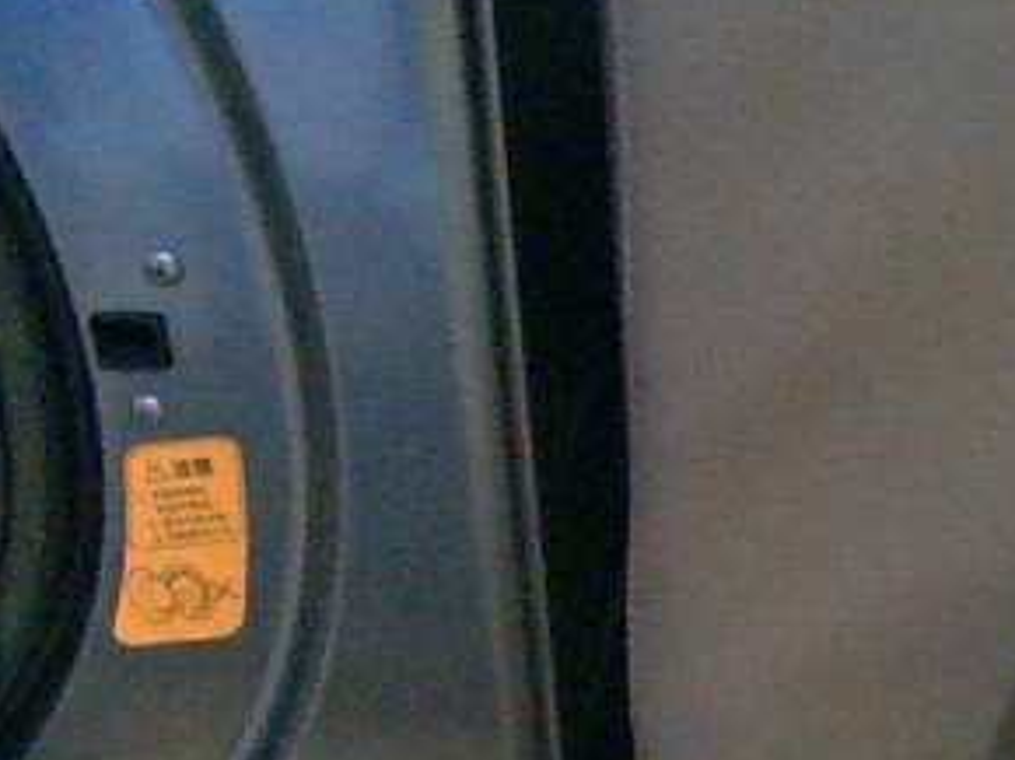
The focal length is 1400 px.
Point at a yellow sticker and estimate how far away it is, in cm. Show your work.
Pixel: (180, 541)
Edges: (127, 541), (250, 541)
Size in pixels = 250 - 127 = 123 px
True size ≈ 3.4 cm
Distance from the camera = focal length * true size / size in pixels = 1400 * 3.4 / 123 = 38.7 cm
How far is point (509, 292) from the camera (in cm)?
34.1
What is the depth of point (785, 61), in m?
0.315
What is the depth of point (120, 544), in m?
0.371
